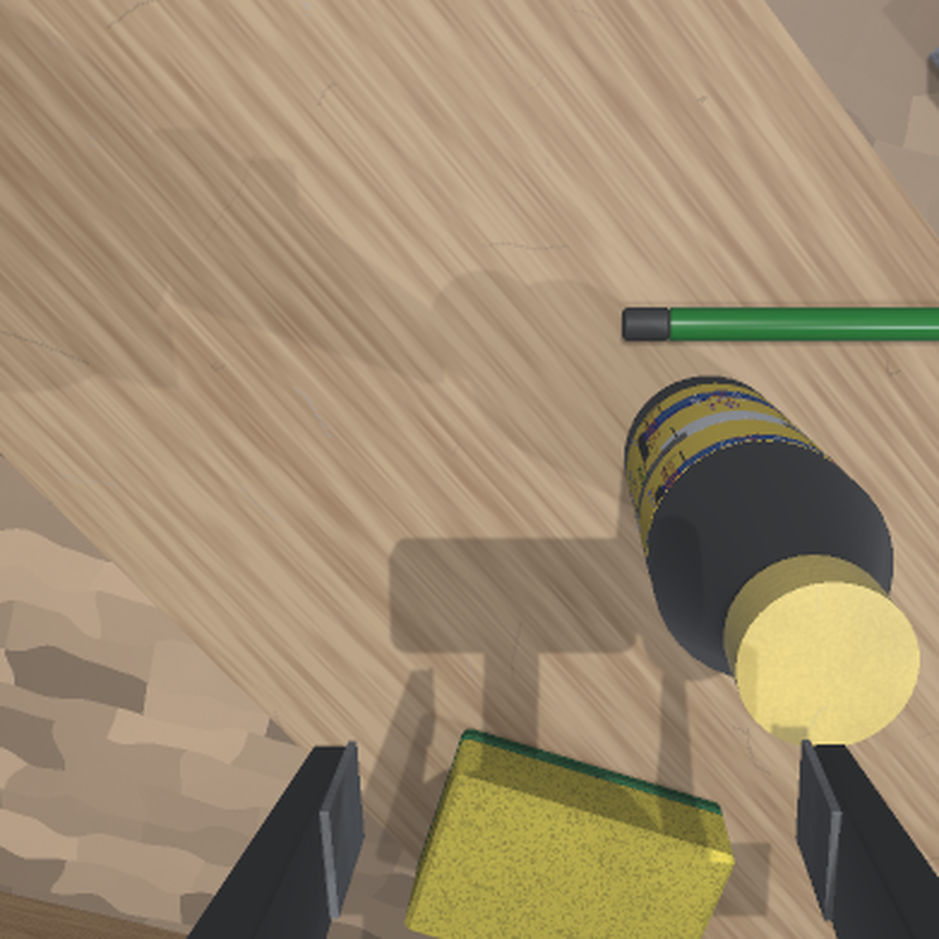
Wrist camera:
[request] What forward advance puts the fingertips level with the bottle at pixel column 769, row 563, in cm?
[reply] Estimated 3.5 centimetres.
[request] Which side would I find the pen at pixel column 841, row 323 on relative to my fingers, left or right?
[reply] It's right for the pen at pixel column 841, row 323.
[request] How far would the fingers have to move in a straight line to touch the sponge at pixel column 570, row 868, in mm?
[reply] 173 millimetres.
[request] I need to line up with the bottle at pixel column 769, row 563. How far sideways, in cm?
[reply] 3.4 centimetres to the right to line up with the bottle at pixel column 769, row 563.
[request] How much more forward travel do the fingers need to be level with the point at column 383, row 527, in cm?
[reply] 16.2 centimetres or so.
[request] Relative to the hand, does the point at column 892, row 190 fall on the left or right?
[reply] Right, no doubt.
